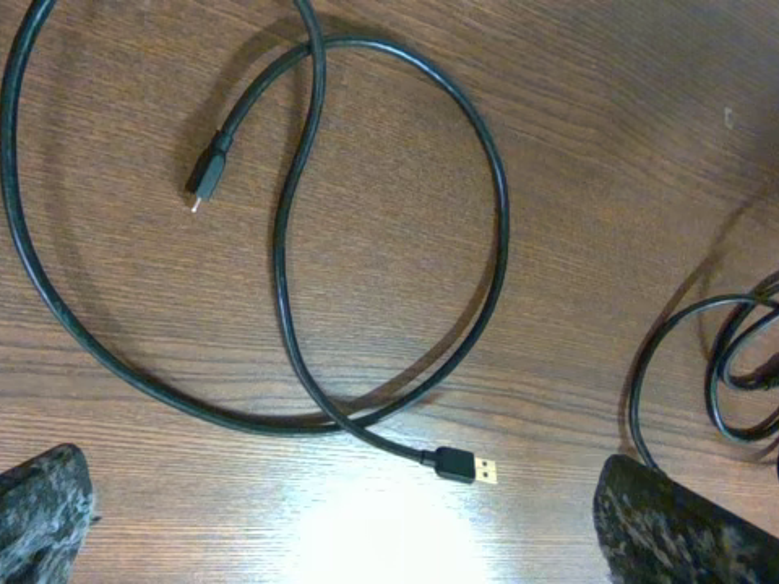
[INFO] fingertips to the plug at (210, 167) (cm; count right and up and forward as positive): (-5.9, 2.3, 14.7)
